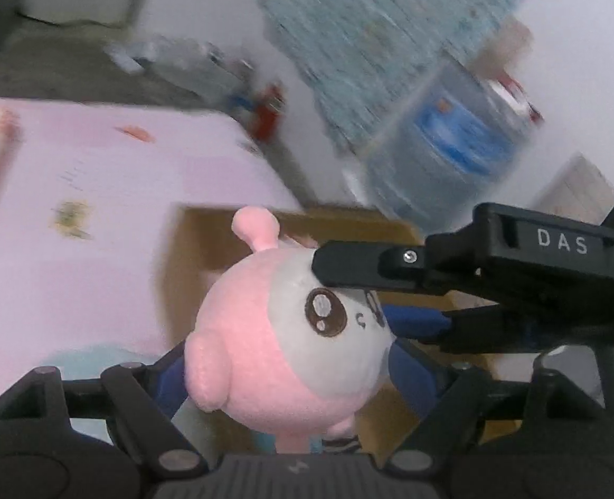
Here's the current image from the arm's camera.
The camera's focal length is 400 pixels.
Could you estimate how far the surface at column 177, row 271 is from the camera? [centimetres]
32.6 centimeters
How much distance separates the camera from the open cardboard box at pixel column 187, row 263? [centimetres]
30.4 centimeters
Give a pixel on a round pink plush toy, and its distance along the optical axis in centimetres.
column 261, row 358, 12.8 centimeters
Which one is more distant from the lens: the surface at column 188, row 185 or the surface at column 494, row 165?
the surface at column 494, row 165
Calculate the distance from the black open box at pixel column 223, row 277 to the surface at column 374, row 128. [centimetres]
black open box not visible
